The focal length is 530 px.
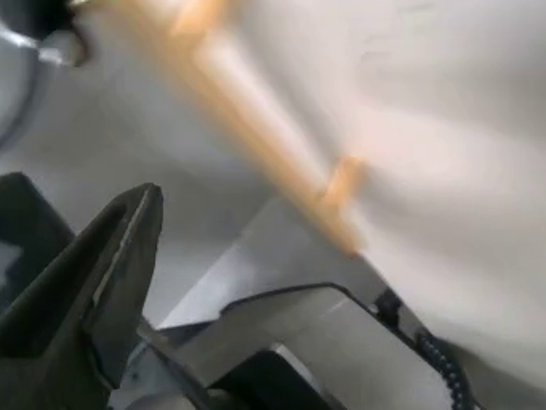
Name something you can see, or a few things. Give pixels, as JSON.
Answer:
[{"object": "handle", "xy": [234, 117]}]

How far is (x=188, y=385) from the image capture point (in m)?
0.399

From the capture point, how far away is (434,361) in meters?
0.583

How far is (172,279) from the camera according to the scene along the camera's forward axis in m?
1.043

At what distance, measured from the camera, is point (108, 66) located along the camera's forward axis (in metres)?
0.788

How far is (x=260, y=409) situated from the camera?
2.021ft

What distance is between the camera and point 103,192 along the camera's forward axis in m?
0.870
